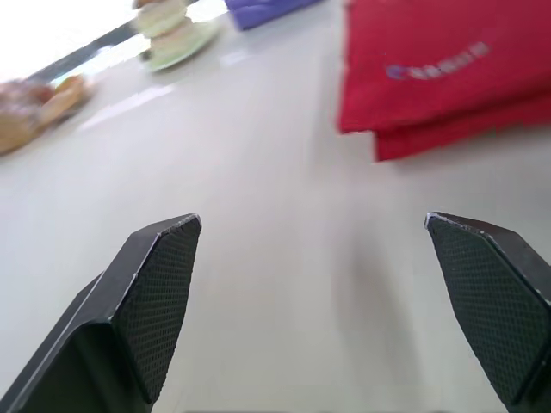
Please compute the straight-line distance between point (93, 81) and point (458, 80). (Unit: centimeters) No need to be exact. About 60 cm.
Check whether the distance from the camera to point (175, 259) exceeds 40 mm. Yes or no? Yes.
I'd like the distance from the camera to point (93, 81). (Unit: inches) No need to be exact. Roughly 23 in from the viewpoint.
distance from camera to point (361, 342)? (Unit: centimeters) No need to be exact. It's about 13 cm away.
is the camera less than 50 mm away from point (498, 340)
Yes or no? No.
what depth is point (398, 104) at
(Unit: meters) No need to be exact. Close to 0.15 m.
